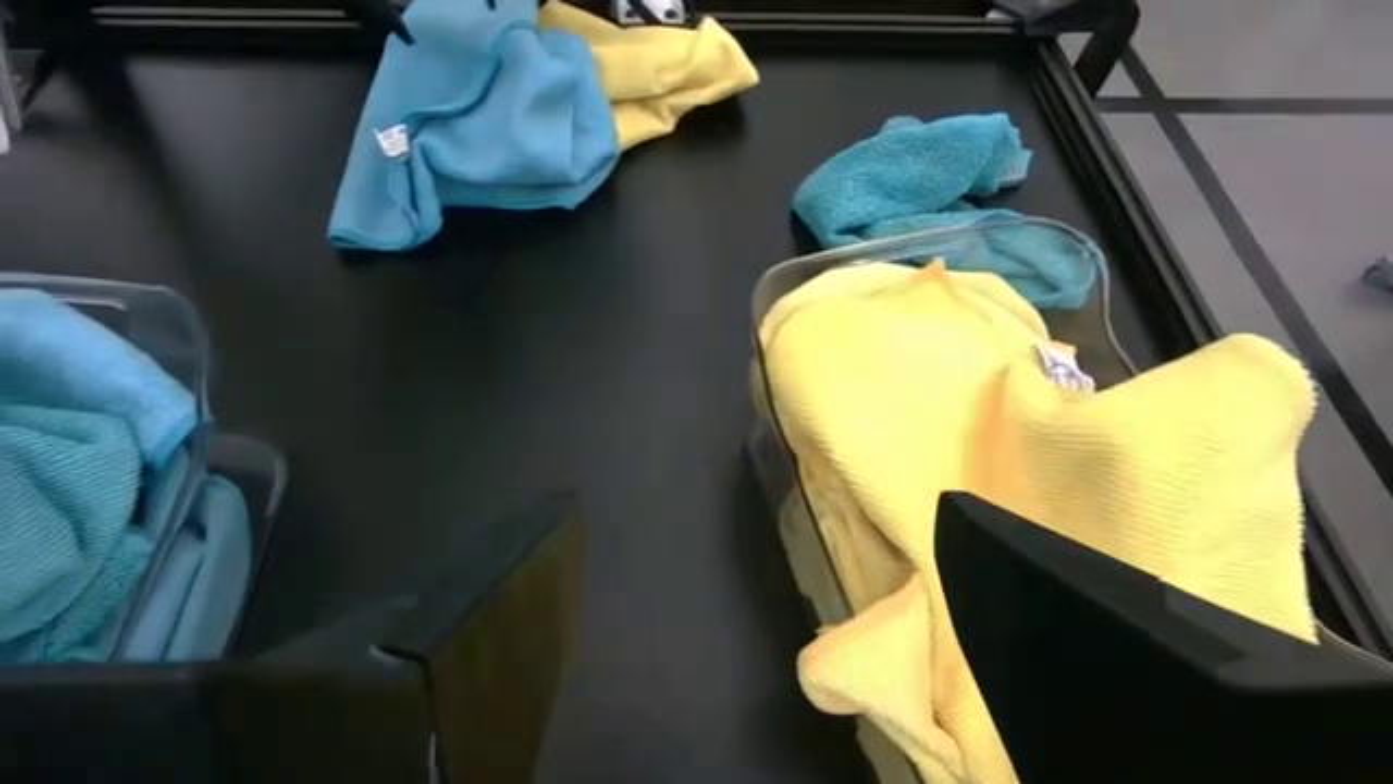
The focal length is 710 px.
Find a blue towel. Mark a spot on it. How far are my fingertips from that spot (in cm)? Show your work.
Where the fingertips would meet: at (770, 518), depth ≈ 10.9 cm
Blue towel: at (486, 123), depth ≈ 41.9 cm
Ahead = object depth - fingertip depth = 41.9 - 10.9 = 31.0 cm
Right of the fingertips ≈ -13.8 cm
Down from the fingertips ≈ -18.2 cm
Distance = √(ahead² + right² + down²) = √(31.0² + (-13.8)² + (-18.2)²) = 38.5 cm
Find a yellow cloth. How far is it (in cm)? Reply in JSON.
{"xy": [1148, 467], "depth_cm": 18.9}
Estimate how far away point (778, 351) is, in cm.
27.3
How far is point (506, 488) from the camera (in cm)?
35.5
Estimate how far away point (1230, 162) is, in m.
1.821
